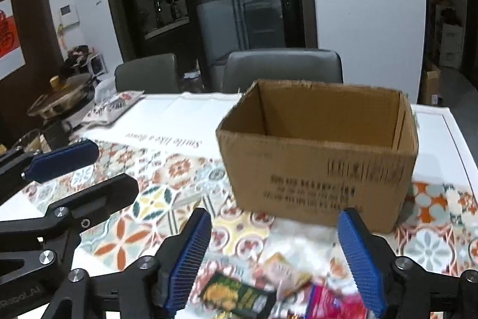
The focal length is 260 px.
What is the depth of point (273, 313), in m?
0.25
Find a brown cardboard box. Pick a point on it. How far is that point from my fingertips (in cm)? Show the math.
Where the fingertips would meet: at (277, 213), depth ≈ 12.9 cm
Brown cardboard box: at (319, 154), depth ≈ 26.4 cm
Forward = object depth - fingertip depth = 26.4 - 12.9 = 13.5 cm
Right of the fingertips ≈ 4.5 cm
Down from the fingertips ≈ -2.5 cm
Total distance = √(forward² + right² + down²) = √(13.5² + 4.5² + (-2.5)²) = 14.4 cm
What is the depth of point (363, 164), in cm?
25.2
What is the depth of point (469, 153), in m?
0.42
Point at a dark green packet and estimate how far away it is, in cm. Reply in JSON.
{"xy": [238, 300], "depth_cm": 25.1}
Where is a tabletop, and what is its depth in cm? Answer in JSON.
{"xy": [454, 156], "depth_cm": 42.2}
